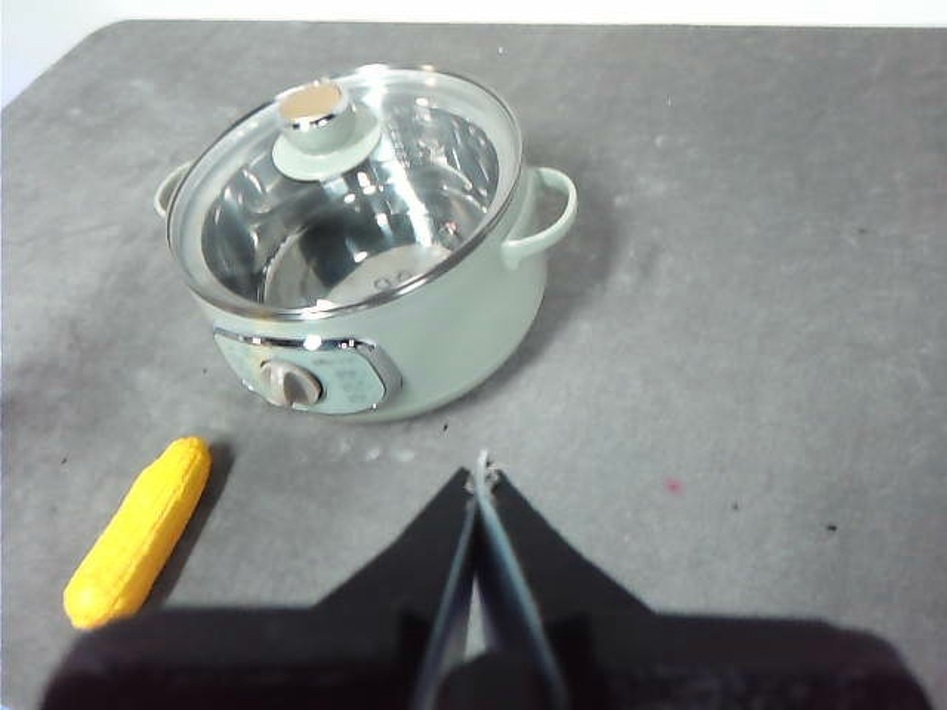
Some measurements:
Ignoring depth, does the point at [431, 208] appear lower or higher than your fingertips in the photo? higher
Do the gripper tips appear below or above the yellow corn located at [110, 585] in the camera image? above
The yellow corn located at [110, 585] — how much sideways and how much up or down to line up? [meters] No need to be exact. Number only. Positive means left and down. (0.23, 0.21)
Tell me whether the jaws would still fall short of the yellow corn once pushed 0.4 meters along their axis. no
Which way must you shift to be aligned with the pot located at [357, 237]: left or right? left
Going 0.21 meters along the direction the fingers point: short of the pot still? yes
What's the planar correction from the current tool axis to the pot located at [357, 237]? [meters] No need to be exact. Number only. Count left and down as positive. (0.10, 0.04)
